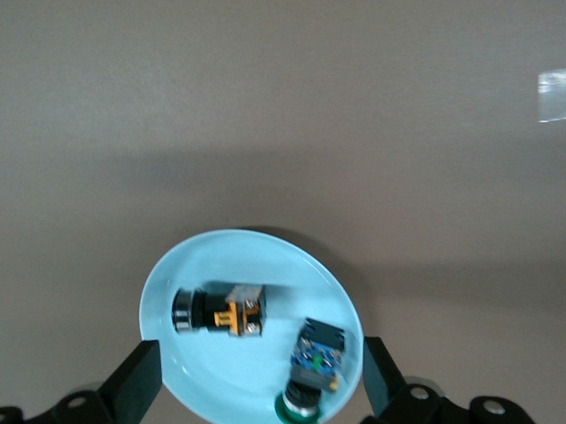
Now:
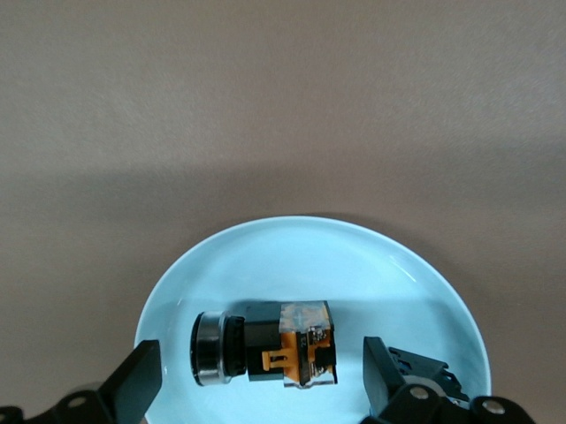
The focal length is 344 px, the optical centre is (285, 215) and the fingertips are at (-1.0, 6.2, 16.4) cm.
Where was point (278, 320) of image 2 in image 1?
[227, 295]
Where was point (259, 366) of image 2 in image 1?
[213, 322]
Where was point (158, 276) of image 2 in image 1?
[157, 261]
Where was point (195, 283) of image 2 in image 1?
[180, 268]
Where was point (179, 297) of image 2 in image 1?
[169, 276]
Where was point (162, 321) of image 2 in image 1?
[158, 292]
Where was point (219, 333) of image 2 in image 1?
[190, 301]
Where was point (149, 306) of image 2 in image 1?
[150, 280]
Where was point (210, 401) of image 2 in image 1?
[186, 345]
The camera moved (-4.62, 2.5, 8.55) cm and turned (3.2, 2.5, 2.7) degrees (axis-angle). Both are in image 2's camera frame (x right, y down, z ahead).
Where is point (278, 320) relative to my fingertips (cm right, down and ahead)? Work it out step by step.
Match in image 1: (227, 295)
Lens distortion: small
Without the rotation = (227, 295) rotated by (-3.2, -2.5, -2.7) degrees = (215, 319)
Shift in x = 215 − 278 = -63 px
Pixels from centre = 215 − 285 = -70 px
Depth = (focal length × move right − pixels from centre × move ahead) / shift = (344 × (-4.62) − (-70) × 8.55) / (-63) = (-1589.28 − (-598.5)) / (-63) = -990.78 / (-63) = 15.7 cm
Right of the camera = (x − centre x) × depth / focal length = (278 − 285) × 15.7 / 344 = -0.3 cm
Down from the camera = (y − centre y) × depth / focal length = (320 − 215) × 15.7 / 344 = 4.8 cm
From the fingertips = (right, down, depth) − fingertips = (-0.3, 4.8, 15.7) − (-1.0, 6.2, 16.4) = (0.7, -1.4, -0.7) cm
Would closing now pinch that exact spot? maybe
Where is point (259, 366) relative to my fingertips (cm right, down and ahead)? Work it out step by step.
Match in image 1: (213, 322)
Lens distortion: small
Without the rotation = (213, 322) rotated by (-3.2, -2.5, -2.7) degrees = (201, 348)
Shift in x = 201 − 259 = -58 px
Pixels from centre = 201 − 285 = -84 px
Depth = (focal length × move right − pixels from centre × move ahead) / shift = (344 × (-4.62) − (-84) × 8.55) / (-58) = (-1589.28 − (-718.2)) / (-58) = -871.08 / (-58) = 15.0 cm
Right of the camera = (x − centre x) × depth / focal length = (259 − 285) × 15.0 / 344 = -1.1 cm
Down from the camera = (y − centre y) × depth / focal length = (366 − 215) × 15.0 / 344 = 6.6 cm
From the fingertips = (right, down, depth) − fingertips = (-1.1, 6.6, 15.0) − (-1.0, 6.2, 16.4) = (-0.1, 0.4, -1.4) cm
Would closing now pinch that exact spot? yes
